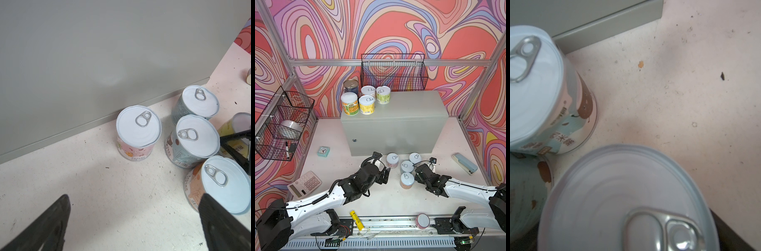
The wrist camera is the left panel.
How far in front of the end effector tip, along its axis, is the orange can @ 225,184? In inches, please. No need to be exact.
3 inches
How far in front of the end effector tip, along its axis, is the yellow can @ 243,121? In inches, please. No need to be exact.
7 inches
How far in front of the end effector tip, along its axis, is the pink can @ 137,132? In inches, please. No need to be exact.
5 inches
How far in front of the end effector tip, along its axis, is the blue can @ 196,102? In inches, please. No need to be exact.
8 inches
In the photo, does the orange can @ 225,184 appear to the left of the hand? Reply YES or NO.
NO
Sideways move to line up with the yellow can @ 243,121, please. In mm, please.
right: 203 millimetres
